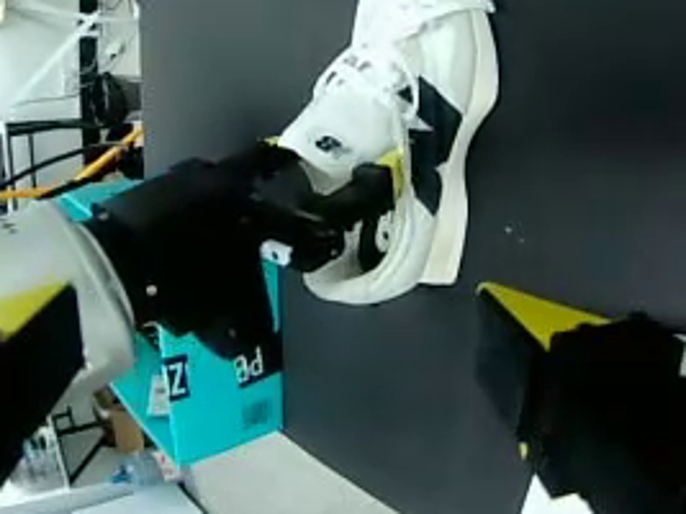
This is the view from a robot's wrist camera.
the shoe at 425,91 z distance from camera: 37cm
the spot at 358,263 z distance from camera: 41cm
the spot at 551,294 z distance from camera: 39cm
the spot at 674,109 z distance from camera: 29cm
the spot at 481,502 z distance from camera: 49cm
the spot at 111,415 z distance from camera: 311cm
